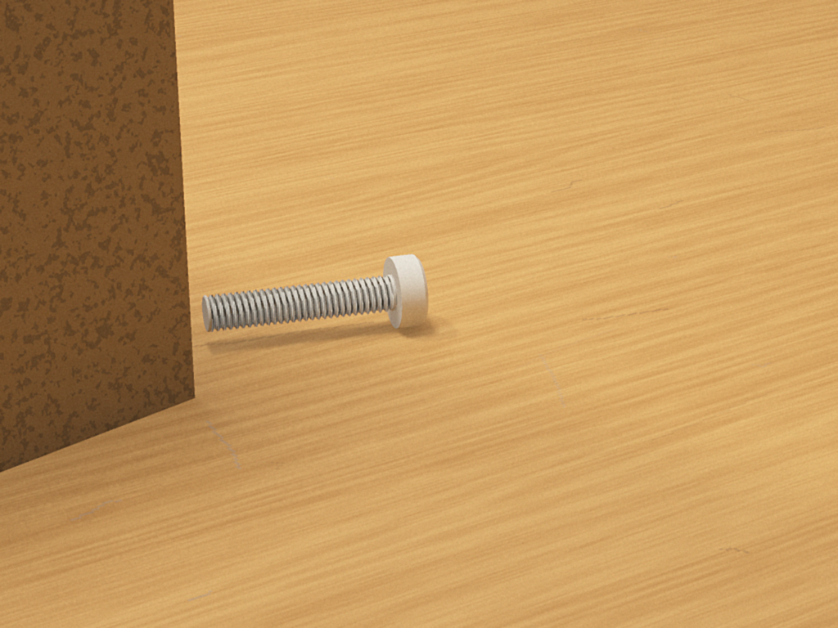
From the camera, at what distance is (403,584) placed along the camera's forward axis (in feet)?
1.20

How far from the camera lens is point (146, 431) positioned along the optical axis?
424 millimetres

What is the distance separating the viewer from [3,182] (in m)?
0.39

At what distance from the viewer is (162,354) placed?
0.43 m

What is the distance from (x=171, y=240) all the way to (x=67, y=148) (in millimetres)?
33

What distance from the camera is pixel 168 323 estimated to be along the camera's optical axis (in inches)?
16.87

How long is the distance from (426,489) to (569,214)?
0.513 ft

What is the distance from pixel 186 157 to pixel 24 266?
19.2 centimetres

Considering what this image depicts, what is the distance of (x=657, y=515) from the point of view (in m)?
0.39

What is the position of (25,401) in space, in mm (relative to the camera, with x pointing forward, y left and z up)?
(408, 72, -16)

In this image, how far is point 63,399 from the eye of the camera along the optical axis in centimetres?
41.4

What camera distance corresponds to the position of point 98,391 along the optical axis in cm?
42.0

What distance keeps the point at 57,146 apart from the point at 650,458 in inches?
4.79

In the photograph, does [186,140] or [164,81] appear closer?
[164,81]

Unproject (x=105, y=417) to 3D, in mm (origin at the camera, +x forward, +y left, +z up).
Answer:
(423, 60, -20)

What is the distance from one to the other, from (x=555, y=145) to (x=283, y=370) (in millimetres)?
167

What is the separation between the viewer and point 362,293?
46.5 centimetres

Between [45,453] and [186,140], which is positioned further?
[186,140]

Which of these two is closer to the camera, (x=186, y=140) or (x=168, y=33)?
(x=168, y=33)

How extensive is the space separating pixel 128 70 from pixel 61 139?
0.061 ft

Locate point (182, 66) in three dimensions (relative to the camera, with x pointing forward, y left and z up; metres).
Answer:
(0.676, 0.072, 0.075)
